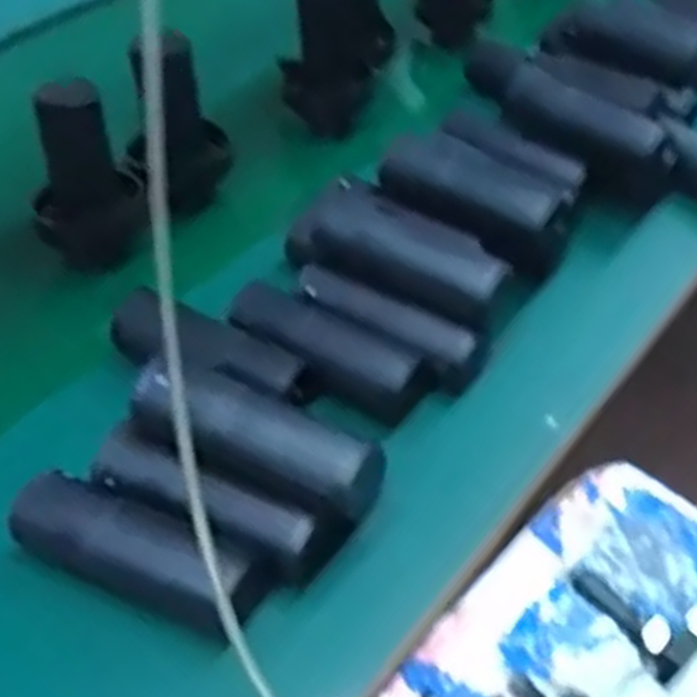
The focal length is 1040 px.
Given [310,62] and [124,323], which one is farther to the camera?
[310,62]

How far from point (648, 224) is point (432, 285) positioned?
269mm

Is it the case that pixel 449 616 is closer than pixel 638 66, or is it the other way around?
pixel 449 616

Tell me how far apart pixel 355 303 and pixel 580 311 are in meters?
0.20

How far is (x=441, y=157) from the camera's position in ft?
2.99

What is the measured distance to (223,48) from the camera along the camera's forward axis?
1653mm

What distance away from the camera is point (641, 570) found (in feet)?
2.40

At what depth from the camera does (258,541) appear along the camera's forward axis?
26.22 inches

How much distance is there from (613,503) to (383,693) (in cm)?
23.1

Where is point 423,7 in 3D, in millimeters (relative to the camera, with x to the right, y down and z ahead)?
(94, -424, 1282)

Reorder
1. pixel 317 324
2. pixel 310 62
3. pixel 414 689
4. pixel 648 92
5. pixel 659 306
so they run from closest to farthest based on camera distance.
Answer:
pixel 414 689 < pixel 317 324 < pixel 659 306 < pixel 648 92 < pixel 310 62

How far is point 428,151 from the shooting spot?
0.91 metres

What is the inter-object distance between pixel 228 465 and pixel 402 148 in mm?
372

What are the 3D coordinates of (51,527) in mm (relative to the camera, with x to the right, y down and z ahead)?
(-190, 115, 683)

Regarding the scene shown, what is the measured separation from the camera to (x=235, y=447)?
680 millimetres

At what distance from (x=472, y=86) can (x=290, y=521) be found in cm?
67.9

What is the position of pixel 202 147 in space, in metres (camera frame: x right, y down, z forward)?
(-0.136, -0.189, 0.981)

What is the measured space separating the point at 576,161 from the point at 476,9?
0.38m

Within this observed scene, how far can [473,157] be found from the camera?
918mm

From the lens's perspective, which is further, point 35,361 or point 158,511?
point 35,361

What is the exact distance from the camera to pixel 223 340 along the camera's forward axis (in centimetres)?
81.3

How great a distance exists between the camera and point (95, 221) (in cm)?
92.8

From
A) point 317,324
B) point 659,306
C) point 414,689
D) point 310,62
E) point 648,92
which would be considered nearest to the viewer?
point 414,689
